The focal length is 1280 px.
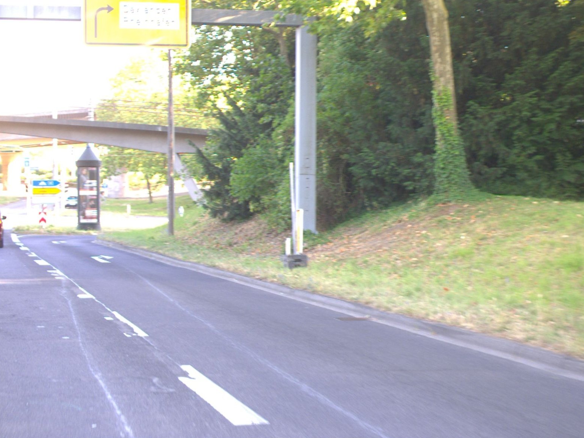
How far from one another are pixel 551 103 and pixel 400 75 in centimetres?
370

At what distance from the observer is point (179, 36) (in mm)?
30005

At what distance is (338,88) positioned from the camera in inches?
1359

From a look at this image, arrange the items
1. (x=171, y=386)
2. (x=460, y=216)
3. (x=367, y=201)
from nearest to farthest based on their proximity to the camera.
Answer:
(x=171, y=386) < (x=460, y=216) < (x=367, y=201)

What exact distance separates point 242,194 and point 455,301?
91.2 ft

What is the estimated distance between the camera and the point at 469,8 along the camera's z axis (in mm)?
30960

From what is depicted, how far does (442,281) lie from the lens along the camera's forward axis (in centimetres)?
2066

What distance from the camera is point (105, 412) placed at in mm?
9454

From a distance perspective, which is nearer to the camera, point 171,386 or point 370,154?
point 171,386

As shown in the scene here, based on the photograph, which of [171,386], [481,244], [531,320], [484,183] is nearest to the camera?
[171,386]

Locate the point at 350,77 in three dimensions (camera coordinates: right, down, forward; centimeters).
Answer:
(154, -372, 3376)

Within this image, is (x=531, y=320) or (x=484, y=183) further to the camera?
(x=484, y=183)

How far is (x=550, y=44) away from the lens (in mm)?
31224

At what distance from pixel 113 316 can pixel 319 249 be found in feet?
43.9

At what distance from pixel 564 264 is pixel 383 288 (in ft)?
9.23

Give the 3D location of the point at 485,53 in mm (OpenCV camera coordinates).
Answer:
(4669, -3956, 30809)

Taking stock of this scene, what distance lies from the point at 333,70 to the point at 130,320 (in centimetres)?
1963

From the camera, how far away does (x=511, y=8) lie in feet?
103

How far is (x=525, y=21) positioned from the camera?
104ft

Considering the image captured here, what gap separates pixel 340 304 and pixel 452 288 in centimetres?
170

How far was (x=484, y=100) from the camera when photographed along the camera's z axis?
31.1m

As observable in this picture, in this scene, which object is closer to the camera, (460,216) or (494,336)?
(494,336)

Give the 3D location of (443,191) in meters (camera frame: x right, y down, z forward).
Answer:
(3.65, -0.66, 30.73)
